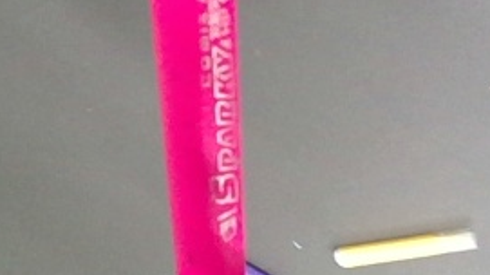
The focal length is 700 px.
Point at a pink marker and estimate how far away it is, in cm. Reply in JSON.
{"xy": [190, 116], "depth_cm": 12.3}
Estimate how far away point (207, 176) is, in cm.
12.9
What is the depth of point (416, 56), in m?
0.472
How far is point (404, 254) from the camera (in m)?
0.676
